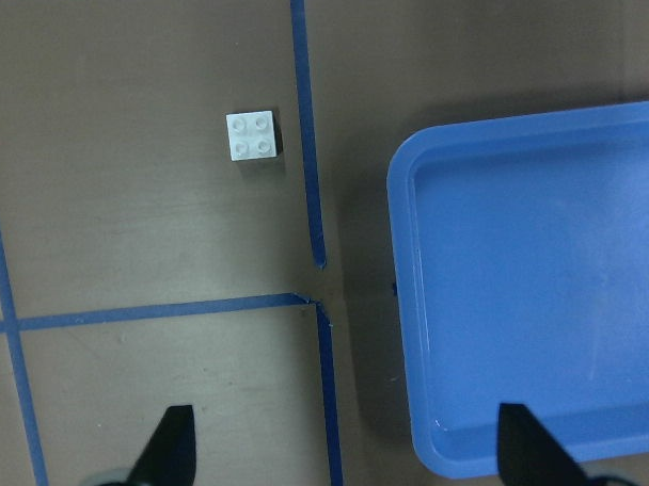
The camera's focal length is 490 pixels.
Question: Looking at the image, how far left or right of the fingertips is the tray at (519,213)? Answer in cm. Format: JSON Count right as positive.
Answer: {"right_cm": 13.9}

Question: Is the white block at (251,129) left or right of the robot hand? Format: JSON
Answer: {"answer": "left"}

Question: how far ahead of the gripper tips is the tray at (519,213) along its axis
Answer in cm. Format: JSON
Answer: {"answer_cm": 20.4}

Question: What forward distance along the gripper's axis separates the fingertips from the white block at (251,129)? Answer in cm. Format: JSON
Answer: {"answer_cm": 19.4}

